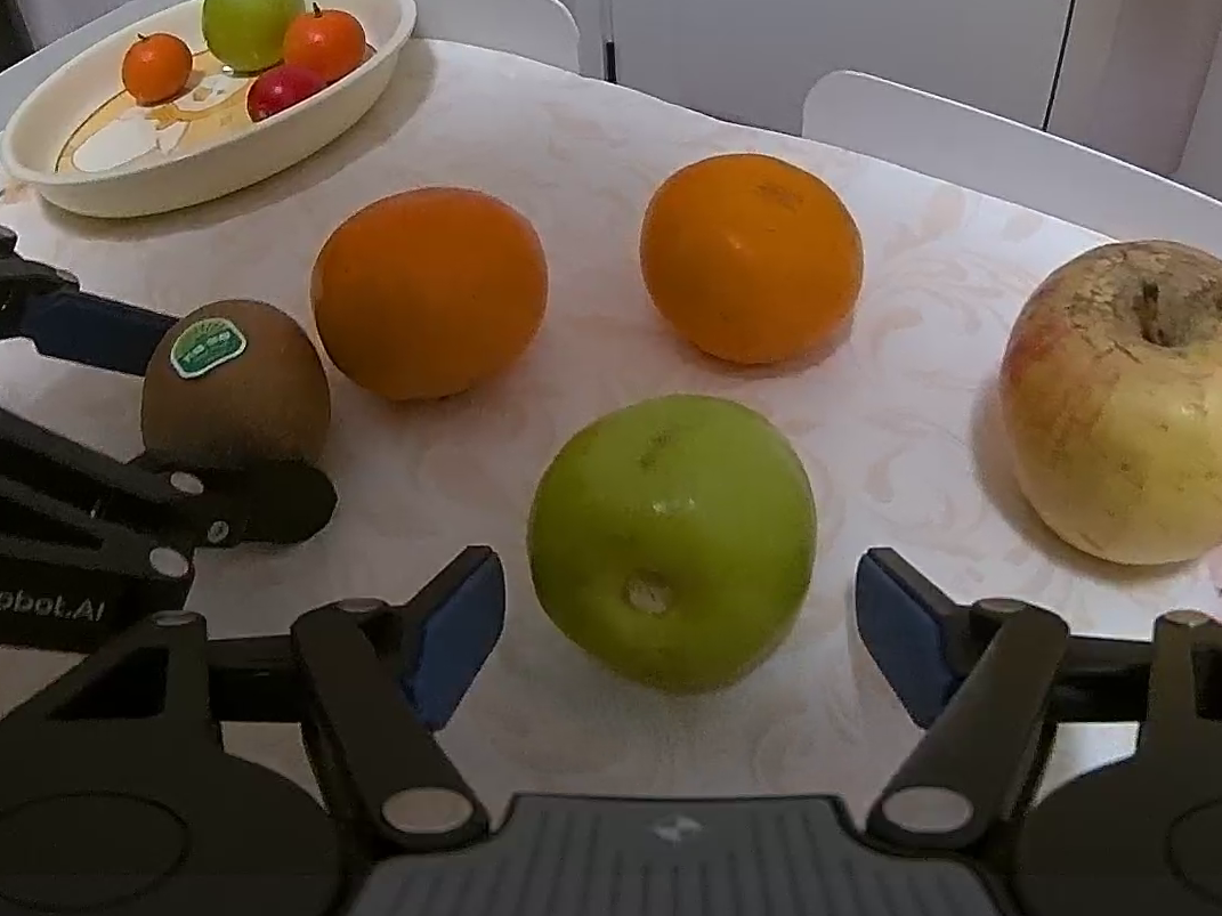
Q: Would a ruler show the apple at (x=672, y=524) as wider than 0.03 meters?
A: yes
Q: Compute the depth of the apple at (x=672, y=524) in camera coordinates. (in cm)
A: The depth is 13.4 centimeters.
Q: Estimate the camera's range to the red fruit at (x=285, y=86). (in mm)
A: About 300 millimeters from the camera.
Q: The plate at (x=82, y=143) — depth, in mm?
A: Depth: 326 millimeters.
